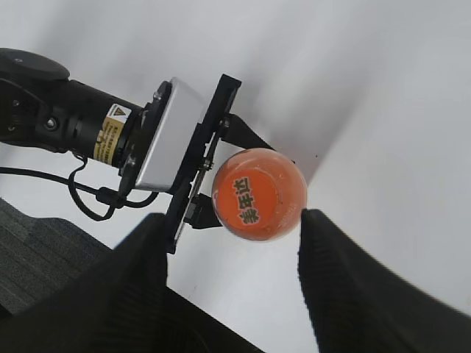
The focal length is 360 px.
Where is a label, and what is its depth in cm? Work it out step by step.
Position in the image: (118, 114)
Edge pixels: (100, 160), (121, 106)
Apparent size = sqrt((121 - 100)**2 + (160 - 106)**2) = 58 px
Real size ~ 4.8 cm
Distance from the camera = focal length * real size / apparent size = 360 * 4.8 / 58 = 29.8 cm
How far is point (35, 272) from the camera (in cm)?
121.9
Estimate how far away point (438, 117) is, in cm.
37.5
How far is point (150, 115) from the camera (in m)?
0.241
